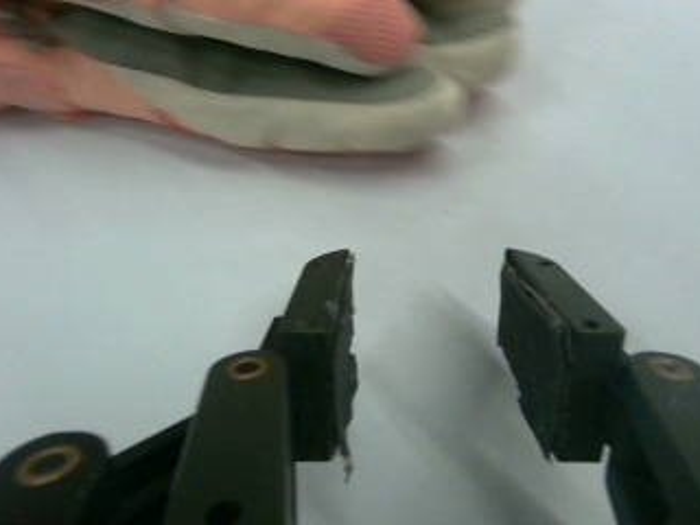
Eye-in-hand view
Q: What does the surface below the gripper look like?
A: It is a plain, smooth, whitish surface.
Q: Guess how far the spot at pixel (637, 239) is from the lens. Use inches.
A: approximately 5.4 inches
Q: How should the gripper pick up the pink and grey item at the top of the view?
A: Close the jaws gently around one of its rounded edges and lift it slowly.
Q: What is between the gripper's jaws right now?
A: Nothing, the jaws are open and empty.
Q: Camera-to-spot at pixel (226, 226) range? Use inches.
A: approximately 6.0 inches
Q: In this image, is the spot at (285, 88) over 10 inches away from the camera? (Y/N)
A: N
